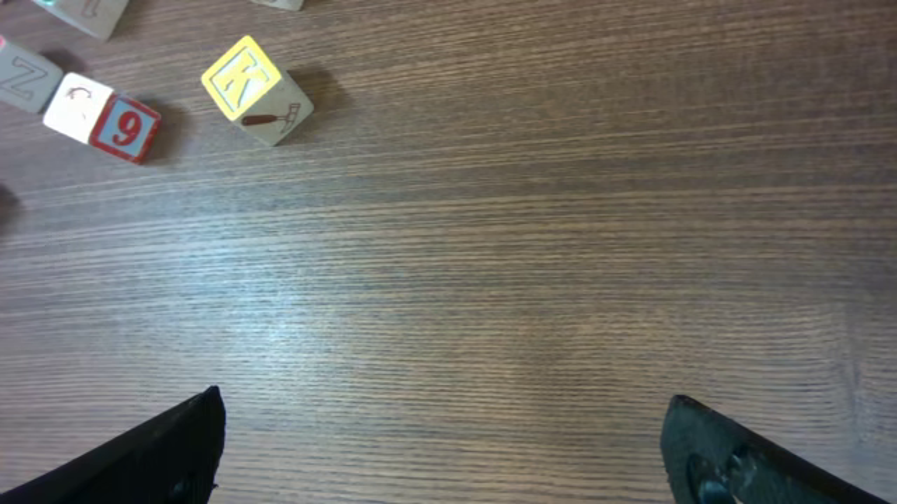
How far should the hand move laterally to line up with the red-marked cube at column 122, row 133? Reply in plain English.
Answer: I'd say 0.159 m left.
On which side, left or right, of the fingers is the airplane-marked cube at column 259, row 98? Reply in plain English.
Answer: Left, judging by the image.
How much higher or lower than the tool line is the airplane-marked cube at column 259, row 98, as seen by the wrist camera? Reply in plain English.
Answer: About 0.050 m up.
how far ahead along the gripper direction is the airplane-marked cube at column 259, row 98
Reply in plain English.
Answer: About 0.131 m.
